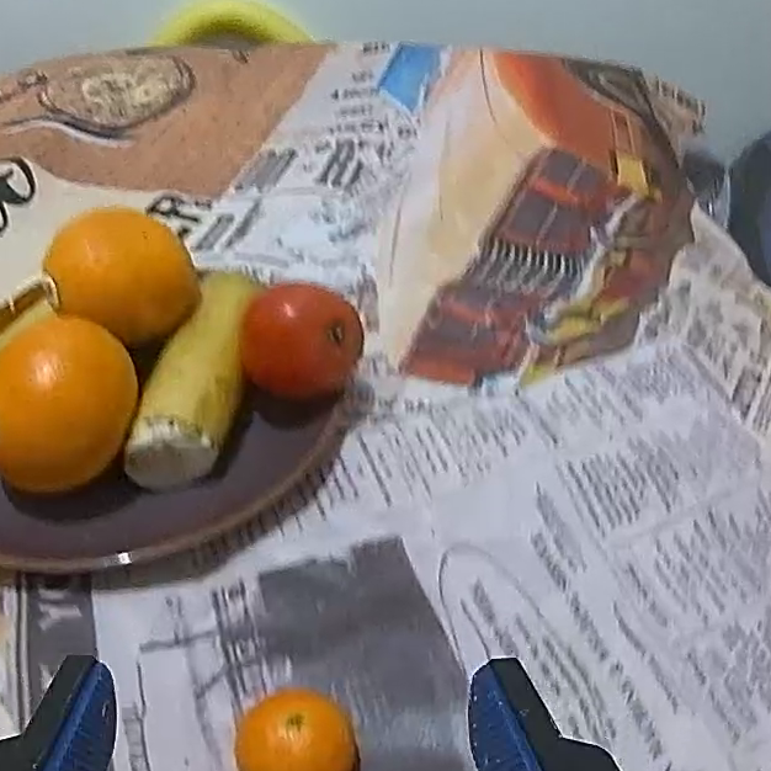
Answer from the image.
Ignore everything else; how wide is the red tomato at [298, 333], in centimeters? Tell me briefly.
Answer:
Edge to edge, the red tomato at [298, 333] spans 4.7 centimeters.
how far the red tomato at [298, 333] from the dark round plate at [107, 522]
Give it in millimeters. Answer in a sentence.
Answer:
The distance from the red tomato at [298, 333] to the dark round plate at [107, 522] is 100 millimeters.
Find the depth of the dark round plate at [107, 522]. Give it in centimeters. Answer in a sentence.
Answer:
The estimated depth of the dark round plate at [107, 522] from the camera is 27.9 centimeters.
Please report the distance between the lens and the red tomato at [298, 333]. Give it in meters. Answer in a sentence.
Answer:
The estimated depth of the red tomato at [298, 333] from the camera is 0.281 meters.
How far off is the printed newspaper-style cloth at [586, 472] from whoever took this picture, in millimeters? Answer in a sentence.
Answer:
The estimated depth of the printed newspaper-style cloth at [586, 472] from the camera is 280 millimeters.
